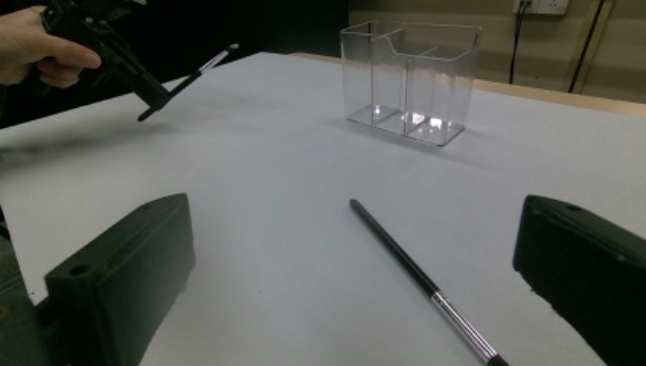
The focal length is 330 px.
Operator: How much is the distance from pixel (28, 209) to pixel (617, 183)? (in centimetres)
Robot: 50.0 cm
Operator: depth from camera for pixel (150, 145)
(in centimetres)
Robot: 38.8 cm
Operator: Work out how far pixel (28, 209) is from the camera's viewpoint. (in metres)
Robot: 0.300 m
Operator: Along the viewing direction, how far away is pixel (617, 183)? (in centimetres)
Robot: 25.5 cm
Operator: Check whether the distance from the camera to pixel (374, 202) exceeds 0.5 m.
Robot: nope
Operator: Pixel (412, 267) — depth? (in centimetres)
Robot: 20.1 cm
